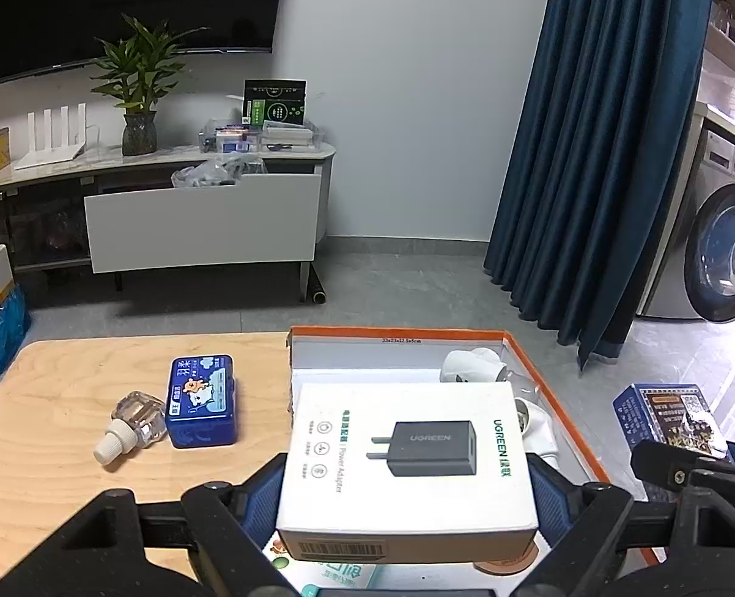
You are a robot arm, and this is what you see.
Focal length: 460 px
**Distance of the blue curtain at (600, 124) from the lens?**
about 109 centimetres

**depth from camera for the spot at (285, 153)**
about 118 centimetres

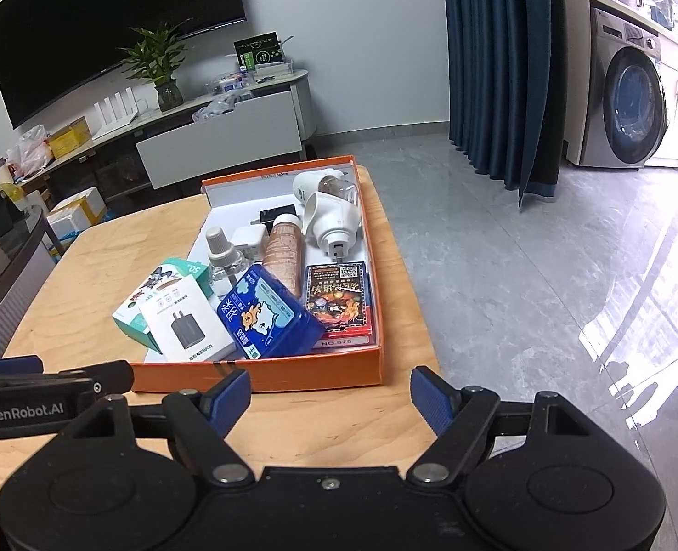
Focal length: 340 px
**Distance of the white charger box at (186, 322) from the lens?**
about 26 centimetres

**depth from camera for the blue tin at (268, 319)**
about 24 centimetres

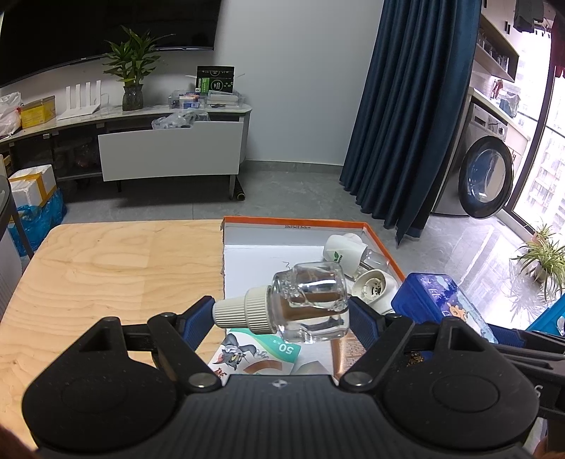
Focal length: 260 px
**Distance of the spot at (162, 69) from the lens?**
about 106 centimetres

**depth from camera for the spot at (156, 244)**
about 36 centimetres

